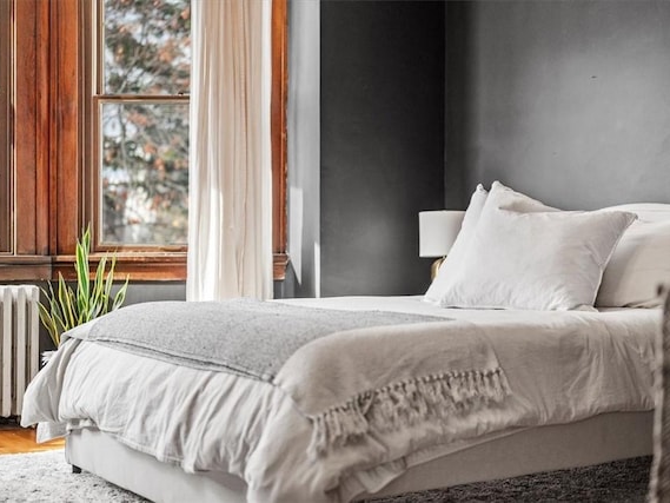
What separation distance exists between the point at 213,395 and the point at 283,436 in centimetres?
38

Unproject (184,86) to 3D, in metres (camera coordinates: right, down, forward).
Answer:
(-0.74, -0.81, 5.22)

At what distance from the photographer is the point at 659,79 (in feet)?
13.4

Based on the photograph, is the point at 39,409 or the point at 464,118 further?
the point at 464,118

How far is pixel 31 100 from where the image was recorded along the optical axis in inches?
195

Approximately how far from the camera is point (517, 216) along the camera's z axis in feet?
12.4

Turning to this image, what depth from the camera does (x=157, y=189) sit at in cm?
519

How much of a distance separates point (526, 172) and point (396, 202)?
2.44ft

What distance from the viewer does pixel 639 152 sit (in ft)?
13.7

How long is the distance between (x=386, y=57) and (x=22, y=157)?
5.96 feet

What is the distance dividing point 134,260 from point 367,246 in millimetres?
1132

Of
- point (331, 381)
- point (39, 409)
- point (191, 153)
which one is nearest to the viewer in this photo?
point (331, 381)

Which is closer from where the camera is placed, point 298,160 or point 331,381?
point 331,381

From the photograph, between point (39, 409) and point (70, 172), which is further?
point (70, 172)

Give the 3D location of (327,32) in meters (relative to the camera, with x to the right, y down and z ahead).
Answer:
(-0.03, -1.06, 5.12)

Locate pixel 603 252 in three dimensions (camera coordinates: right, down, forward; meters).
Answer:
(0.90, 0.00, 3.57)

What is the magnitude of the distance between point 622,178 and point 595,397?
1528mm

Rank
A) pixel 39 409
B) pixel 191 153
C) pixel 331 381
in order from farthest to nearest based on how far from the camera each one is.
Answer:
pixel 191 153 → pixel 39 409 → pixel 331 381

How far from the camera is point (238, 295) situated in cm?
509

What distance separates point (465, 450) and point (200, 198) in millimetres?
2606

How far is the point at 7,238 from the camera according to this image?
4.94 m

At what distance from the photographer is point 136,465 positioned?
3.22m

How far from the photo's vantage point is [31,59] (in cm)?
496
